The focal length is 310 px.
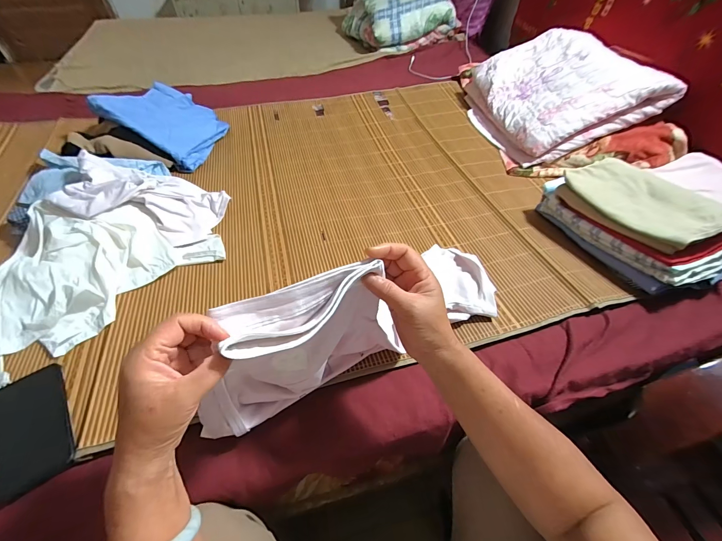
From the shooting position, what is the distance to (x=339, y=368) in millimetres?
467

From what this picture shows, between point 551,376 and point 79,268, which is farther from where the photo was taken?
point 79,268

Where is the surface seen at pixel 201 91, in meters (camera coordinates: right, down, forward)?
(-0.541, -0.607, 1.064)

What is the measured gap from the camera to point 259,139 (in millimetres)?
931

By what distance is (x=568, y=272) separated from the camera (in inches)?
23.68

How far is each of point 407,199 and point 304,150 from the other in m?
0.349

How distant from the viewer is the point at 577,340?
0.516 m

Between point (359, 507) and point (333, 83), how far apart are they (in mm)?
1328

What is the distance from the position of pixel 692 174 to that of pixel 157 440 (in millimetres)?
1171

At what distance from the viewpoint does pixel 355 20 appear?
1.443 metres

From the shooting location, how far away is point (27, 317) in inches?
20.15

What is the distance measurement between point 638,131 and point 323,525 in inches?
48.56

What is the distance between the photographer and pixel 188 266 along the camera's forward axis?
593 millimetres

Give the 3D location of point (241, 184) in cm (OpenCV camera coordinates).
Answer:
(-30.0, -21.4, 78.5)

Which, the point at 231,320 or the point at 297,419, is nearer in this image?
the point at 231,320

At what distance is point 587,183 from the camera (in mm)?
652

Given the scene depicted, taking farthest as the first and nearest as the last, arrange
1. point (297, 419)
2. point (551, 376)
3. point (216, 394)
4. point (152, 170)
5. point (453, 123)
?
1. point (453, 123)
2. point (152, 170)
3. point (551, 376)
4. point (297, 419)
5. point (216, 394)

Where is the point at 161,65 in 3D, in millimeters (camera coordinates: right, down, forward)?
(-790, -813, 1244)

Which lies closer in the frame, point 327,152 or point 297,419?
point 297,419

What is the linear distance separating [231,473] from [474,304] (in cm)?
42.7

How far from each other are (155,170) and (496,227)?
2.685ft

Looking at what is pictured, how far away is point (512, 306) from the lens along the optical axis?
1.837 ft

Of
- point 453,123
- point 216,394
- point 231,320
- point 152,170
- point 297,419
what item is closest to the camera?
point 231,320
